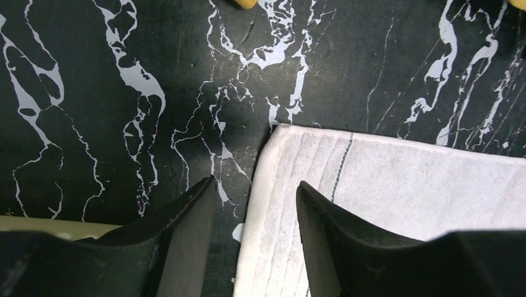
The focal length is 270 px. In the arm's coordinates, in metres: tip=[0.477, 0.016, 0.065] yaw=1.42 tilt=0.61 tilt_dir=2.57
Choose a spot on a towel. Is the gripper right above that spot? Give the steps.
Towel: pixel (428, 190)
Where the gripper would land: (238, 158)
Offset right in the picture ≈ 0.179 m
Offset up in the picture ≈ -0.050 m
Picture right, in the arm's axes = (cos(yaw), sin(yaw)) = (cos(1.42), sin(1.42)) = (0.150, 0.989)
Picture up, in the arm's axes = (-sin(yaw), cos(yaw)) = (-0.989, 0.150)
Move = offset right × picture right + offset up × picture up = 0.179 × (0.150, 0.989) + (-0.050) × (-0.989, 0.150) = (0.076, 0.170) m
Goal = tip + move = (0.477, 0.016) + (0.076, 0.170) = (0.553, 0.186) m
Length of the move = √(0.076² + 0.170²) = 0.186 m
Lined up (within 0.02 m)? 0.186 ≥ 0.02, so no
